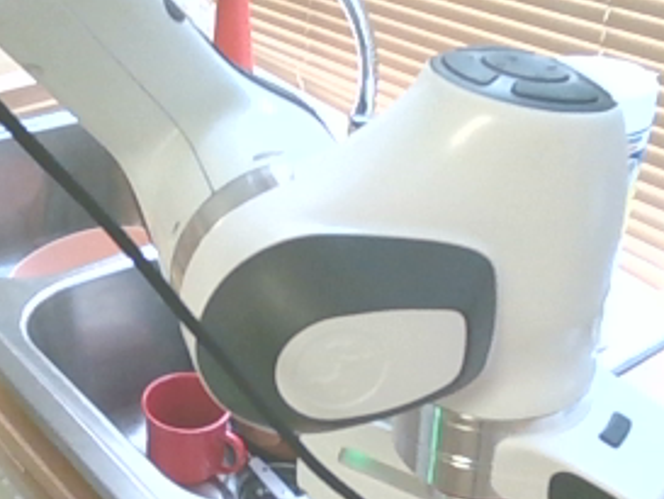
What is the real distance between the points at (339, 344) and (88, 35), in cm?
15.5
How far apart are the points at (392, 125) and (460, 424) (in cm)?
12.8
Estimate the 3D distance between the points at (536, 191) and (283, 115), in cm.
12.1
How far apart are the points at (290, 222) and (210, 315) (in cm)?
4.2
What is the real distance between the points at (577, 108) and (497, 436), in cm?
13.5
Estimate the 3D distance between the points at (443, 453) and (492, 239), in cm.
10.8
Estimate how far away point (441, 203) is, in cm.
33.1
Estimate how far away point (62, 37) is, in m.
0.36
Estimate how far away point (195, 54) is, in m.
0.39
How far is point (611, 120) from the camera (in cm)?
33.7
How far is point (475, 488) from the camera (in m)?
0.41
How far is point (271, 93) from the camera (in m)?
0.42
